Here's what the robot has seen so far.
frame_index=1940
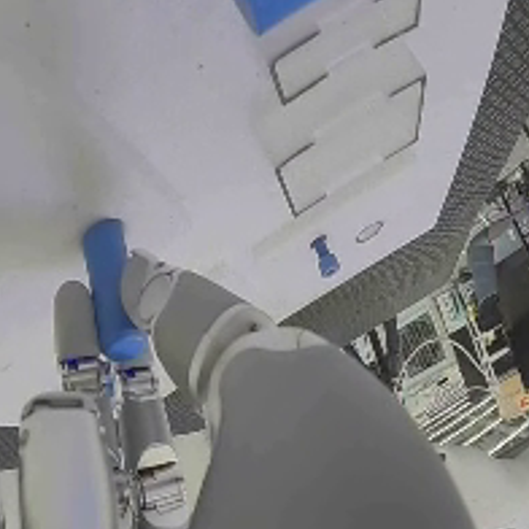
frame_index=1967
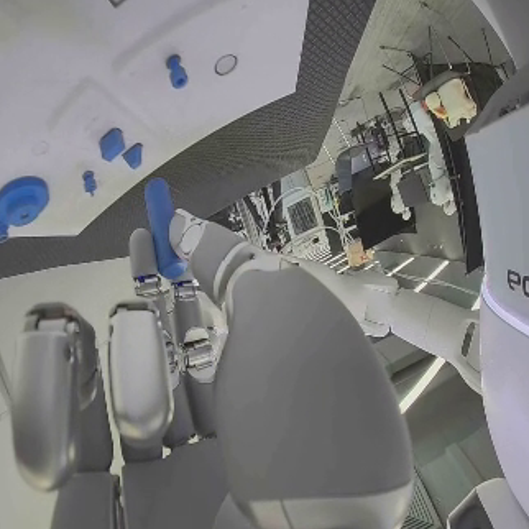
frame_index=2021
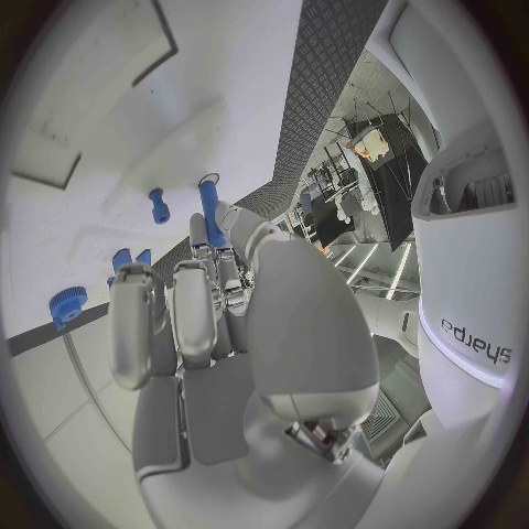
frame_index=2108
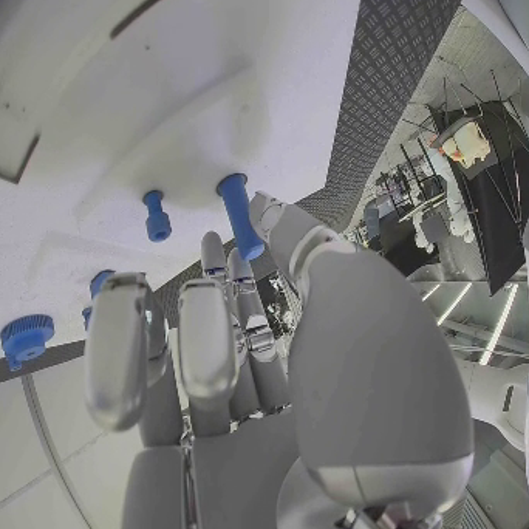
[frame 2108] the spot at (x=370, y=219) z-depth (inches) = 71.7
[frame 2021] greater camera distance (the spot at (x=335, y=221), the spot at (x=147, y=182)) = spot at (x=335, y=221)
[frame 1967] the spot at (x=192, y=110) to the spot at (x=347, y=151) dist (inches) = 81.9
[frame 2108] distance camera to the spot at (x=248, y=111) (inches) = 3.8
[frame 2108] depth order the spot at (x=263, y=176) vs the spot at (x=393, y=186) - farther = spot at (x=393, y=186)
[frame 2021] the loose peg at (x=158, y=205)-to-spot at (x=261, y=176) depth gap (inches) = 4.3
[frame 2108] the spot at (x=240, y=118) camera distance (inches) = 3.9
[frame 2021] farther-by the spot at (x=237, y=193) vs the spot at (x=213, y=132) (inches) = 4.5
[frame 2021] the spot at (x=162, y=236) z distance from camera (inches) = 6.4
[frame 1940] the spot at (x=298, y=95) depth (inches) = 5.1
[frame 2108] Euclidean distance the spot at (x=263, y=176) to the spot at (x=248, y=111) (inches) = 2.4
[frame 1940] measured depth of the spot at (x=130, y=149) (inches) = 5.0
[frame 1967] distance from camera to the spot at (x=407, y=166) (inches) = 85.1
